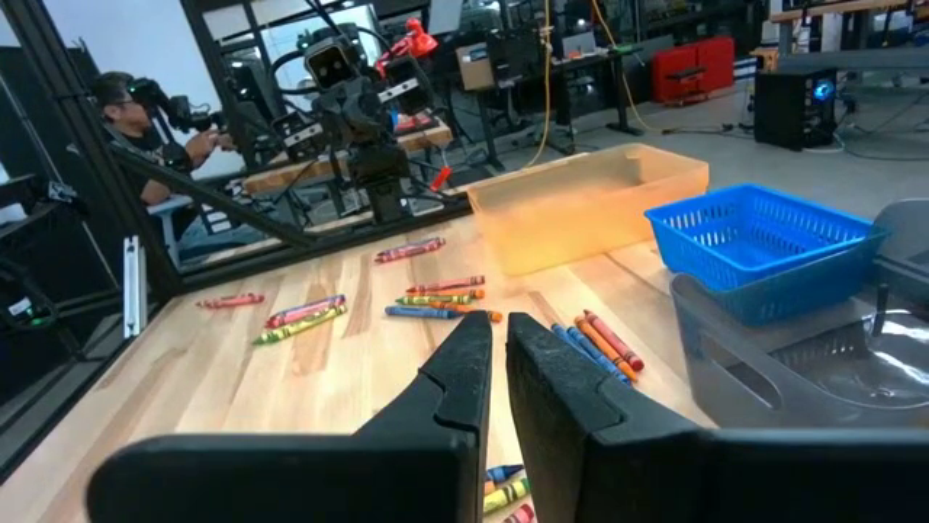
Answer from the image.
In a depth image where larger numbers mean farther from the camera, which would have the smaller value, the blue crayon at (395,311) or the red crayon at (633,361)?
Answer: the red crayon
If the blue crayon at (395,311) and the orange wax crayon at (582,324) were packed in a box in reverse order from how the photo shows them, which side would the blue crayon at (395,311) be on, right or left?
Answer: right
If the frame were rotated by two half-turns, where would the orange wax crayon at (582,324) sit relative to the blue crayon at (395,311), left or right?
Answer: right
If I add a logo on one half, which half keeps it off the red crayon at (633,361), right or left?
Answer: left
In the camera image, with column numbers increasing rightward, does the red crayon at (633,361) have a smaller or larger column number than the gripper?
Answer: larger
